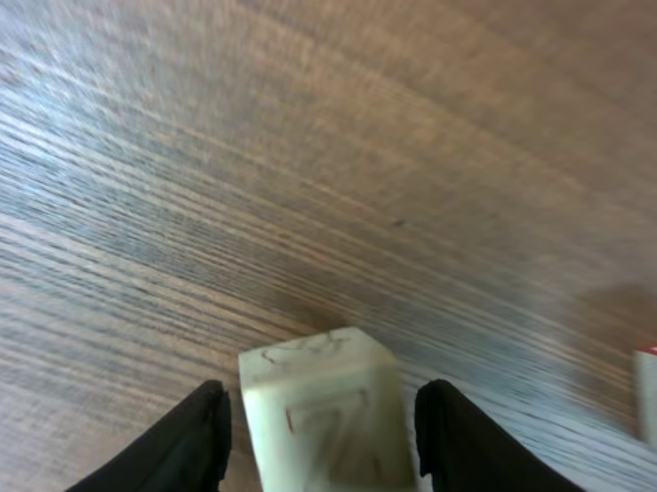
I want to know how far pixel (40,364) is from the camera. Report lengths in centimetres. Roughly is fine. 10 centimetres
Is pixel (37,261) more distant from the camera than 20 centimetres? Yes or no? No
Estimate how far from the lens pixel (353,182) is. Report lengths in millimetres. 117 millimetres
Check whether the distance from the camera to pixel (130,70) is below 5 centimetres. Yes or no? No
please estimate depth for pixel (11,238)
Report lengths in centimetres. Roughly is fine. 10 centimetres
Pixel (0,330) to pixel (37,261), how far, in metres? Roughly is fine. 0.02 metres
